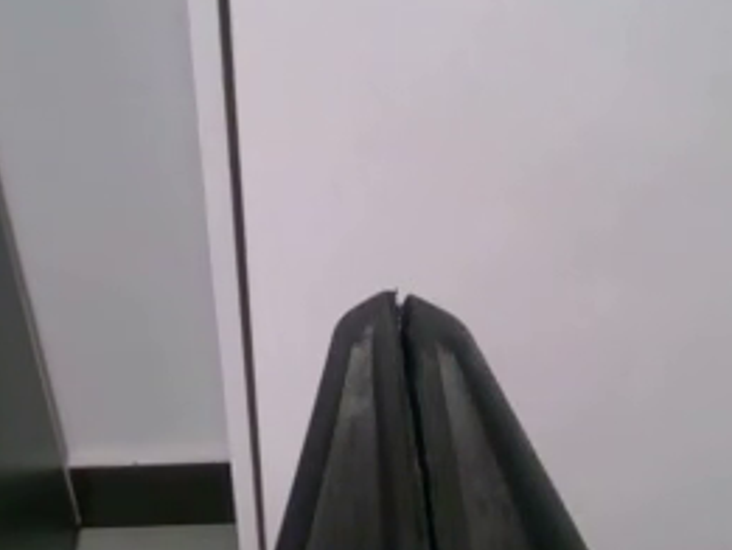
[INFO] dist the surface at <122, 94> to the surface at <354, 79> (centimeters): 31.2
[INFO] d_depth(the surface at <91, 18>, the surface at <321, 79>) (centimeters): 24.7
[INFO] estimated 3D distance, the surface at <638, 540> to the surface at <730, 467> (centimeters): 5.8
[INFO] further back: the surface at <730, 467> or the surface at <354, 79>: surface at <730, 467>
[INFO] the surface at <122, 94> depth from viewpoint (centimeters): 58.0
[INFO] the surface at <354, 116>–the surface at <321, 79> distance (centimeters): 1.7
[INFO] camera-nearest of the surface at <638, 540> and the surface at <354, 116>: surface at <354, 116>
